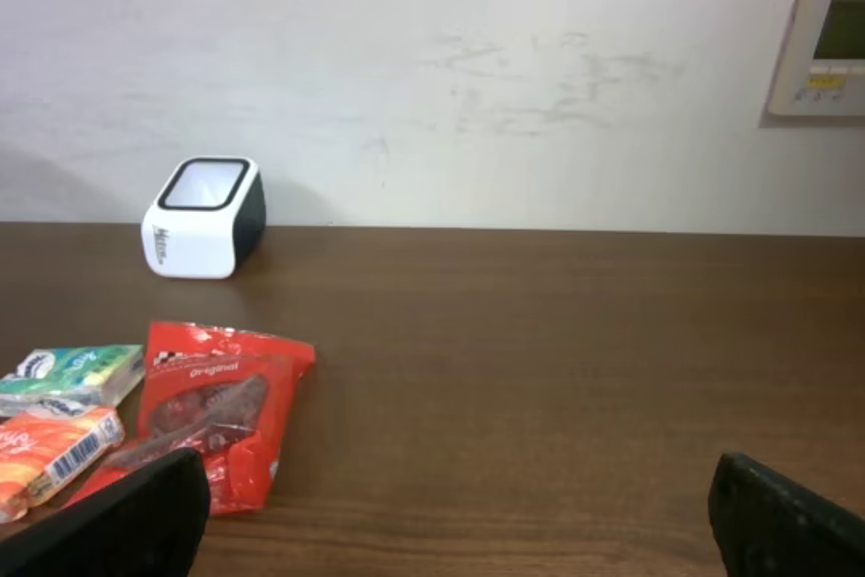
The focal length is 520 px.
Prompt: the move from the orange pack at column 36, row 451 to the red bag at column 225, row 371 in camera left/right, up/down, forward/back? [cm] Round it. Use signs: + is right and up and forward.
Response: [+8, +3, +5]

Prompt: Where the barcode is the reference, is the red bag at column 225, row 371 right or left of it in the photo?
Response: right

Prompt: To be placed on the red bag at column 225, row 371, does the barcode have to go down or up in the frame?
Response: up

